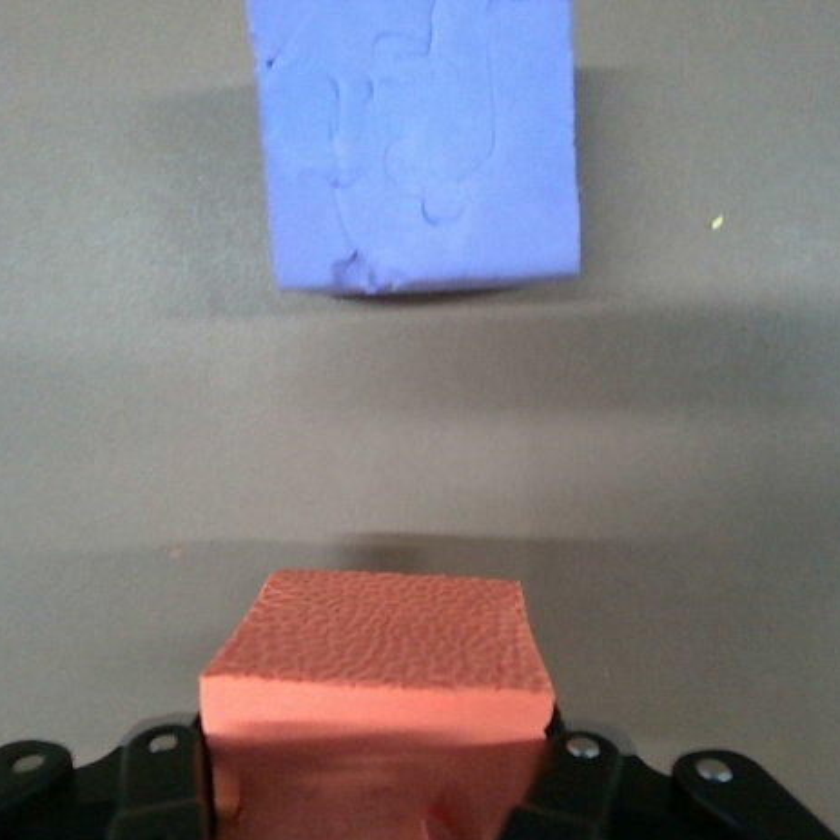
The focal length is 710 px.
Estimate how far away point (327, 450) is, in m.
0.208
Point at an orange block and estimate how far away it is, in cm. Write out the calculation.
Pixel: (378, 706)
Opposite edges: (204, 721), (548, 721)
Apparent span = 548 - 204 = 344 px
Real span: about 5.9 cm
Depth = focal length * real span / apparent span = 710 * 5.9 / 344 = 12.2 cm
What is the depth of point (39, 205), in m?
0.196
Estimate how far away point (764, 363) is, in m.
0.202
